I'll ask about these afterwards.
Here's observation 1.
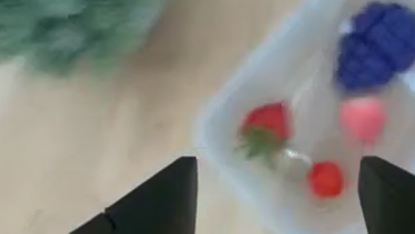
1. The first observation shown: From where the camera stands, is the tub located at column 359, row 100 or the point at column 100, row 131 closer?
tub located at column 359, row 100
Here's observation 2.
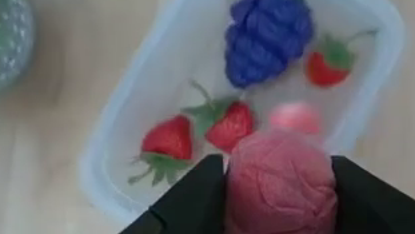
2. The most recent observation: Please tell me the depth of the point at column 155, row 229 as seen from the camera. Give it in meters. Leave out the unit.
0.069
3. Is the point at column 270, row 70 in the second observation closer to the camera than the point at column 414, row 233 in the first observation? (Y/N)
N
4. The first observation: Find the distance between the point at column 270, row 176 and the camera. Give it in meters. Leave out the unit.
0.308
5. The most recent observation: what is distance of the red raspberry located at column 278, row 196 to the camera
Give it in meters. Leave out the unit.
0.092
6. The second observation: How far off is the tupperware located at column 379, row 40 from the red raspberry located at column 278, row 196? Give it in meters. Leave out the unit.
0.163
